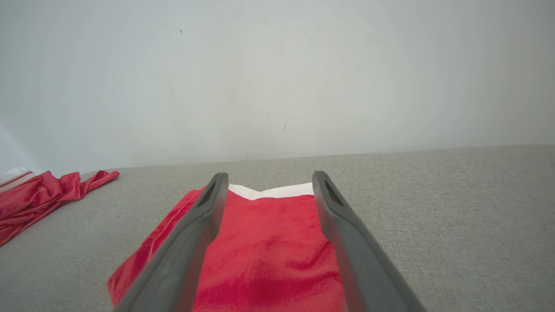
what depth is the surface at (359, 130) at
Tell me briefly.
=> Depth: 18 in.
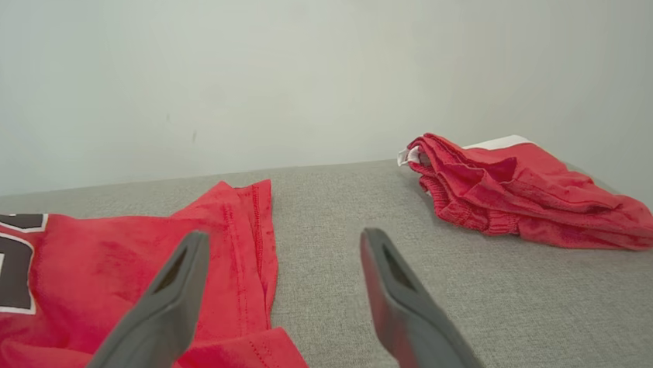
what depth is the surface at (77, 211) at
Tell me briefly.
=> Depth: 14 in.
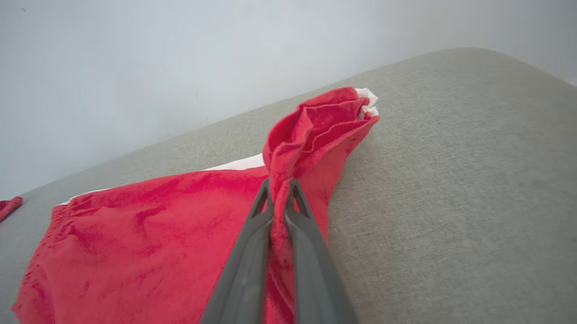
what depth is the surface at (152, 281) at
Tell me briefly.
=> Depth: 7 in.
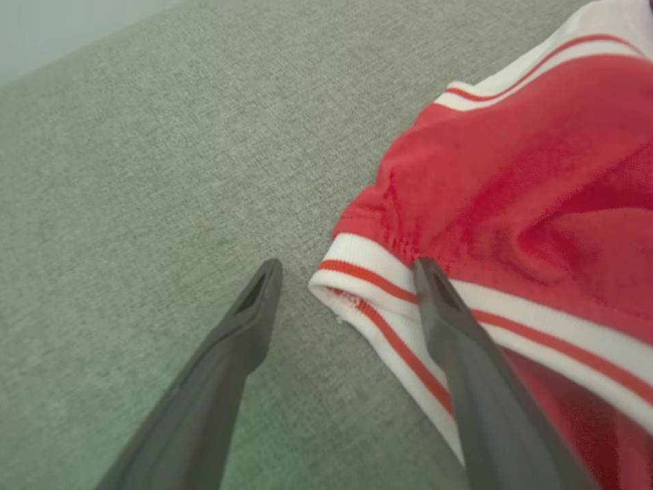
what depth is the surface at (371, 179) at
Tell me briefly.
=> Depth: 4 in.
